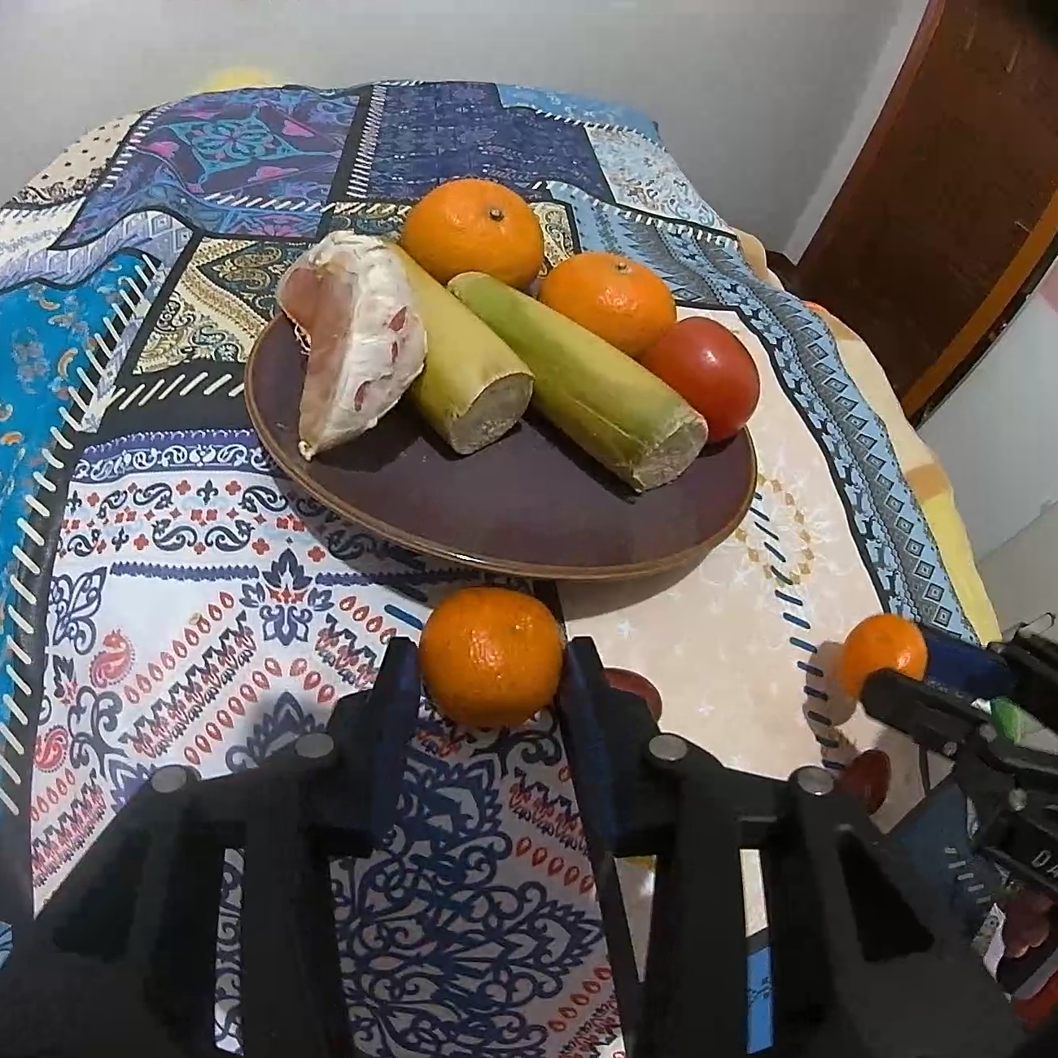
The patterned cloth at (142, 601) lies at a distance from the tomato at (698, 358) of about 19.8 cm.
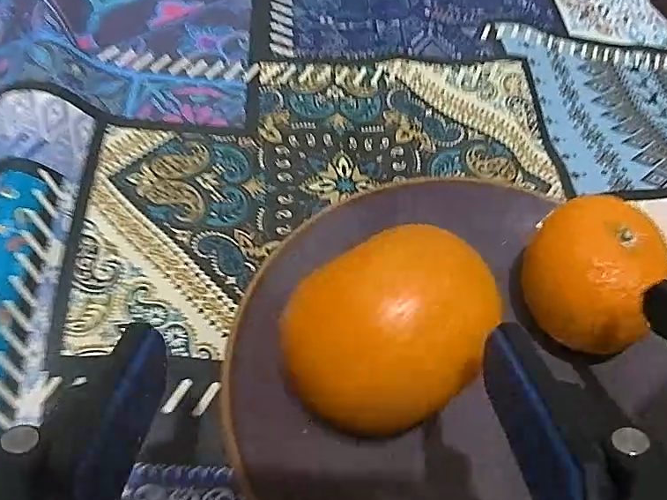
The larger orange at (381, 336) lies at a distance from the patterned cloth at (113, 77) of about 20.6 cm.
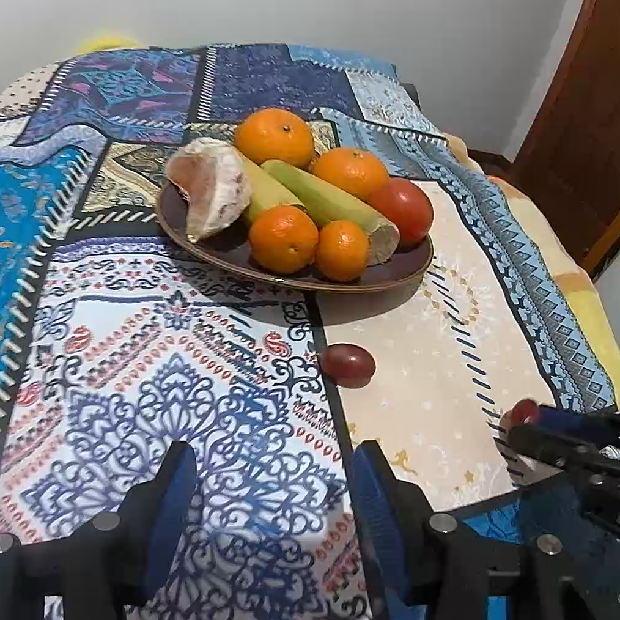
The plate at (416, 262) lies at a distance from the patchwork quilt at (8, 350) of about 25.7 cm.
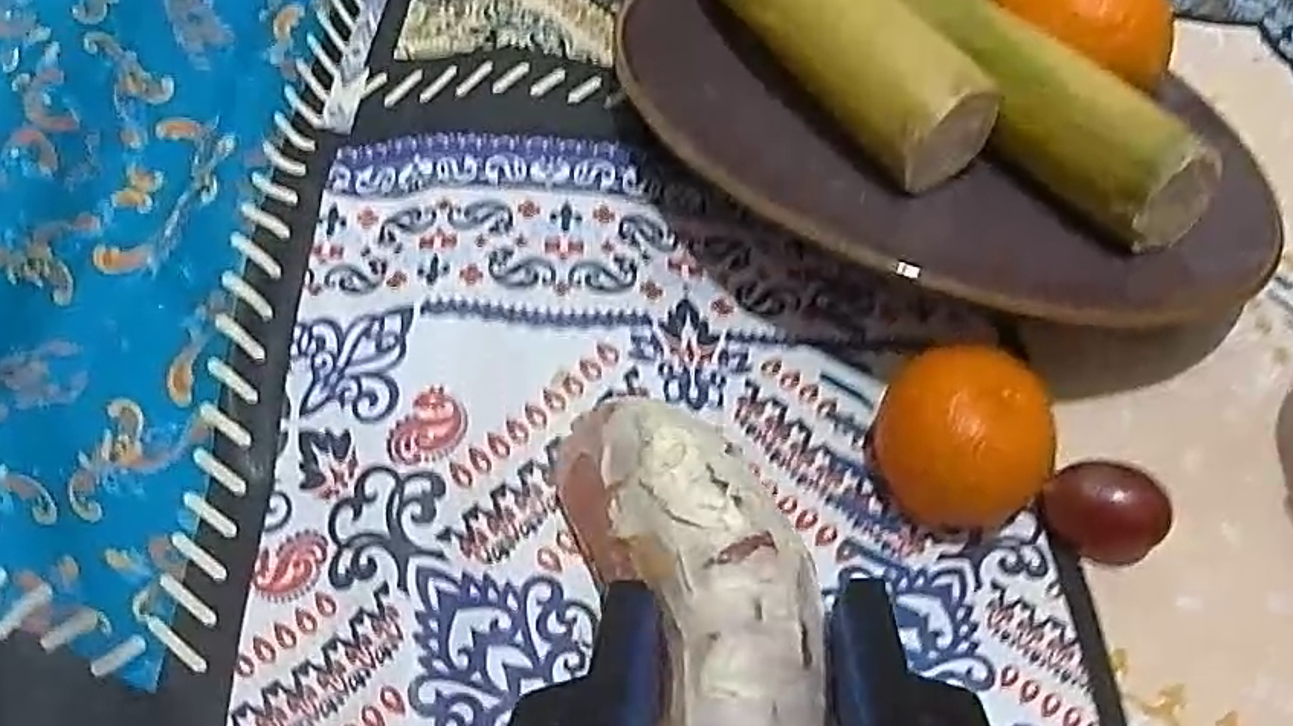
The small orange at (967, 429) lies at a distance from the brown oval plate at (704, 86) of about 11.6 cm.
